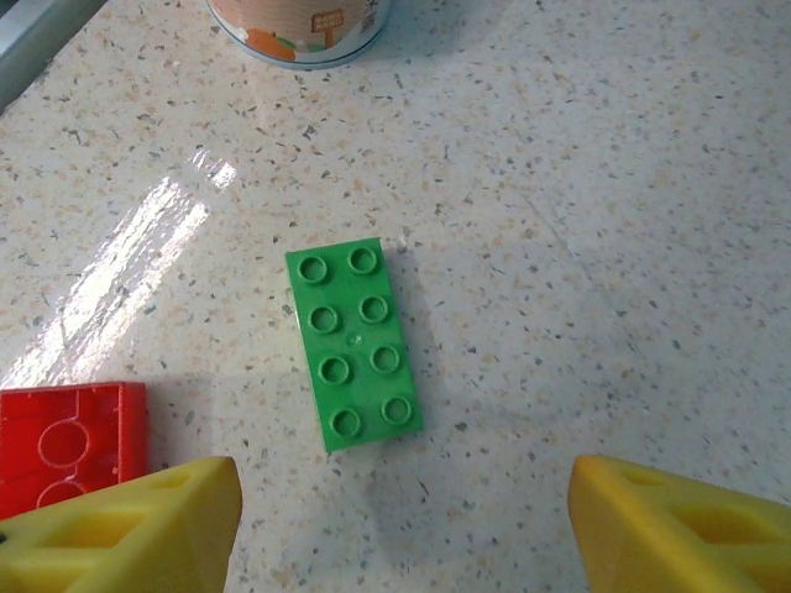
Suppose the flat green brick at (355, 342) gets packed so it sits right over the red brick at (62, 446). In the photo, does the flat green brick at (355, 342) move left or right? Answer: Left
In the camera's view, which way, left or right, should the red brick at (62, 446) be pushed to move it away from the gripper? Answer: Left
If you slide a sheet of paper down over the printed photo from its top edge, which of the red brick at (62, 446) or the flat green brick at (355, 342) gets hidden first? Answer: The flat green brick
